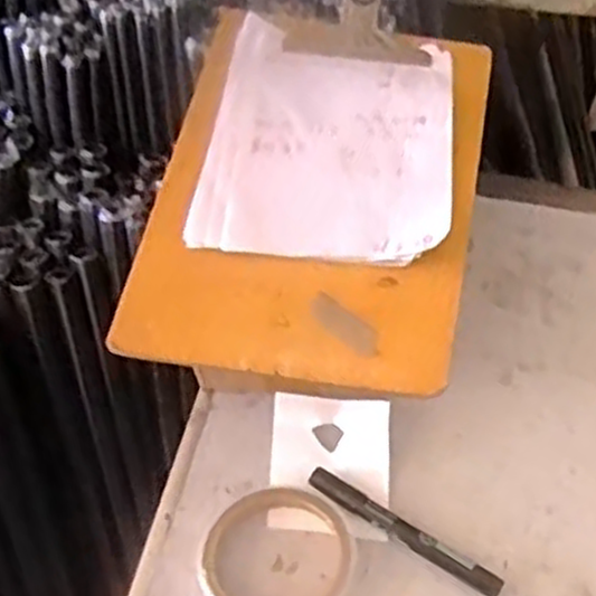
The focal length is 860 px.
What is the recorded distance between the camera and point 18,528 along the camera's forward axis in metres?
0.792

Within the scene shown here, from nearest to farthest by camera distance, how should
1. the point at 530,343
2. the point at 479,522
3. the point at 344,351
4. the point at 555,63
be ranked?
the point at 344,351 → the point at 479,522 → the point at 530,343 → the point at 555,63

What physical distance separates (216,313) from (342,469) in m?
0.140

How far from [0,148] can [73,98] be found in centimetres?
7.9

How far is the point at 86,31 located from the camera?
825 mm

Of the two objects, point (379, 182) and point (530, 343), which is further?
point (530, 343)

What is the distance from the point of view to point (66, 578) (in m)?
0.820

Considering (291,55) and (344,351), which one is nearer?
(344,351)

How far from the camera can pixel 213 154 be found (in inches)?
22.67

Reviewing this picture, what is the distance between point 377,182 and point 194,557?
0.259m

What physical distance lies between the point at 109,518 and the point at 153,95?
39.2cm

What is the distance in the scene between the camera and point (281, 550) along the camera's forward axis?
53.2cm

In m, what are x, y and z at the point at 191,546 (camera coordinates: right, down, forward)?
(-0.066, 0.155, 0.534)

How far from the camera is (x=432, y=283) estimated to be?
1.657ft

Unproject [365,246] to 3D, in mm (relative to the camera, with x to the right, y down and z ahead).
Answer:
(41, -29, 520)

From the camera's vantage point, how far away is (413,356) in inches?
18.88

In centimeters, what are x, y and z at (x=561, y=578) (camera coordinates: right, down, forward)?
(16.5, 17.6, 50.8)

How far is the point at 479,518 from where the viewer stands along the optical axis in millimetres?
534

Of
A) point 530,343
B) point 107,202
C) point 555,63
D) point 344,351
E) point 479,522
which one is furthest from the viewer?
point 555,63

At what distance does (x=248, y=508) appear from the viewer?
544 mm

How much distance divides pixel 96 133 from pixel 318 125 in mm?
319

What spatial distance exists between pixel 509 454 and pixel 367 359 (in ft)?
0.461
